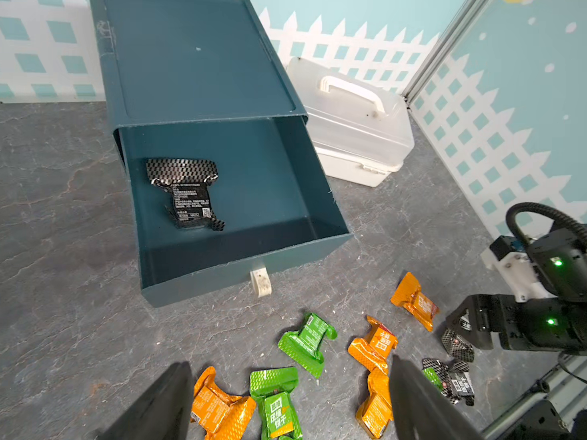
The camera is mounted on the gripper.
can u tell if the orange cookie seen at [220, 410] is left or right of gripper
left
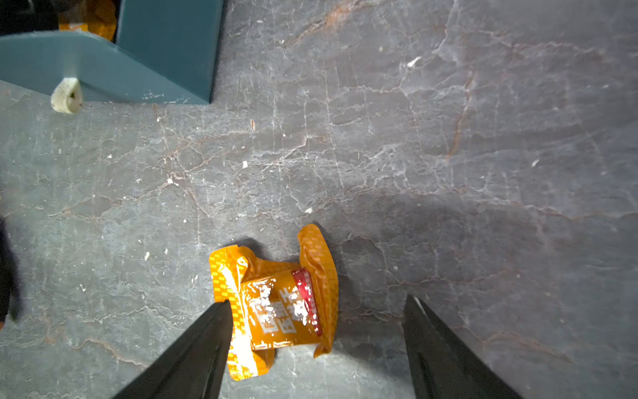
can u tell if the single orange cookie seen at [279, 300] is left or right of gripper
left
